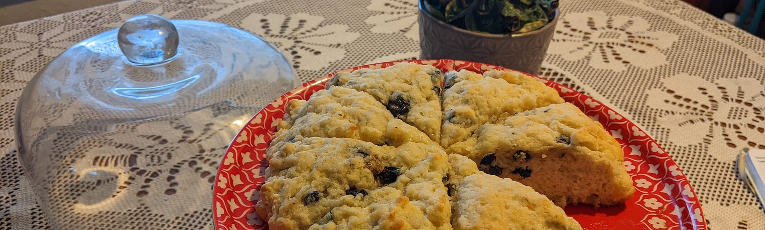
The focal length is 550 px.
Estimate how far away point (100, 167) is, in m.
0.356
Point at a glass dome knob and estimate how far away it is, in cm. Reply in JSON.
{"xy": [147, 40], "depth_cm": 37.4}
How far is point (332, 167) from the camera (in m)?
0.277
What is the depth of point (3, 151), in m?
0.387
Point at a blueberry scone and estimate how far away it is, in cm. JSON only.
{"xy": [555, 155], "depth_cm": 30.2}
